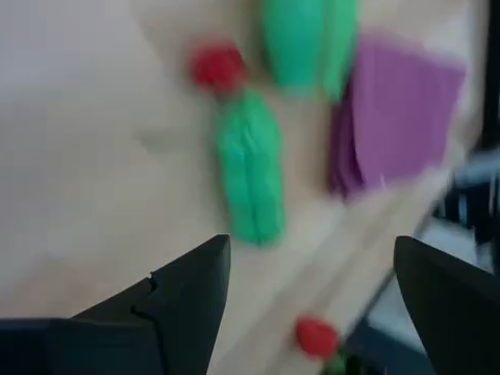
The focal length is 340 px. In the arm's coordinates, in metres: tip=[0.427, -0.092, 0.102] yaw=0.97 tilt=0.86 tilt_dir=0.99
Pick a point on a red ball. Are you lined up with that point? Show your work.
Red ball: pixel (318, 340)
Spot straight below the gripper: (168, 192)
Error right in the picture: about 0.103 m
Error up in the picture: about -0.150 m
Picture right, in the arm's axes = (cos(yaw), sin(yaw)) = (cos(0.97), sin(0.97)) = (0.565, 0.825)
Picture up, in the arm's axes = (-sin(yaw), cos(yaw)) = (-0.825, 0.565)
Move = error right * picture right + error up * picture up = 0.103 * (0.565, 0.825) + (-0.150) * (-0.825, 0.565) = (0.182, 0.000) m
Target = tip + move = (0.427, -0.092) + (0.182, 0.000) = (0.609, -0.092) m
Distance to move = sqrt(0.182^2 + 0.000^2) = 0.182 m
Lined up (within 0.02 m)? 0.182 >= 0.02, so no
